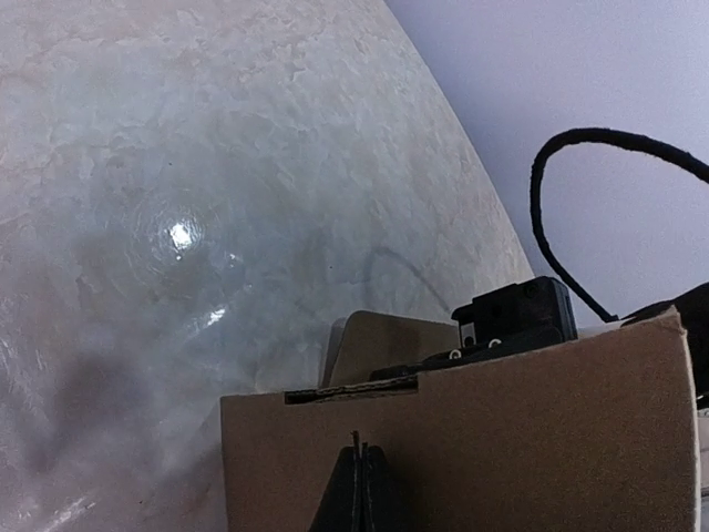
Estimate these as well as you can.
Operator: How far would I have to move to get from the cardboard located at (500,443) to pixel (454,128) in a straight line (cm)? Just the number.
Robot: 51.1
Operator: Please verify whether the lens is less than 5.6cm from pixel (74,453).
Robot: nope
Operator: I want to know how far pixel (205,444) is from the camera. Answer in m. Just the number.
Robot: 0.159
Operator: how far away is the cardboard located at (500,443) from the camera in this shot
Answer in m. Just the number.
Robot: 0.075
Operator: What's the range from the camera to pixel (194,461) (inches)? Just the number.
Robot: 6.0
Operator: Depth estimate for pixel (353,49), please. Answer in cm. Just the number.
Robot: 37.4
